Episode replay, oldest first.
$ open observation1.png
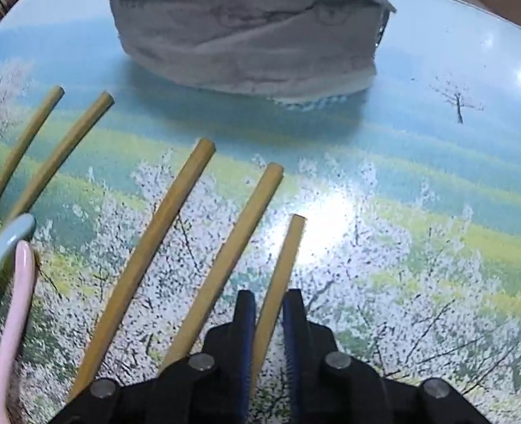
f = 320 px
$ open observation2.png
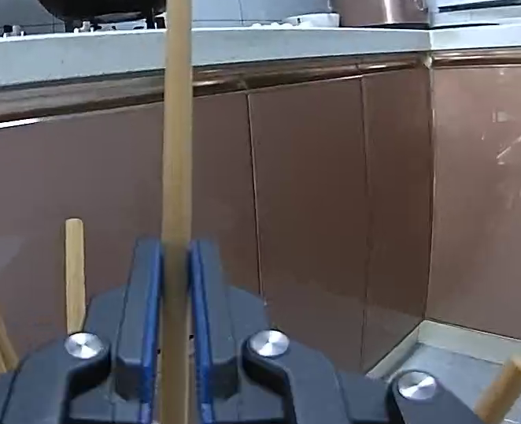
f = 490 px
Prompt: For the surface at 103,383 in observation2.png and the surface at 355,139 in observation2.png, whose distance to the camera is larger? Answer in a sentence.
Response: The surface at 355,139 in observation2.png is the more distant one.

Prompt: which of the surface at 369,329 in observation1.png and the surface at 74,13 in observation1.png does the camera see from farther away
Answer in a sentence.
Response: My answer is the surface at 74,13 in observation1.png.

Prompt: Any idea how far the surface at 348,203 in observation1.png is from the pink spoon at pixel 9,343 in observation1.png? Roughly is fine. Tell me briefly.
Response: Roughly 19 cm.

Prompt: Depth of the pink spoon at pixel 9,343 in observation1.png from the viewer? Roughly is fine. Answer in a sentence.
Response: The camera is 12 cm from the pink spoon at pixel 9,343 in observation1.png.

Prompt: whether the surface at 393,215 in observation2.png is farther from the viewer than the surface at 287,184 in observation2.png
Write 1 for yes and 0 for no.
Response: 1

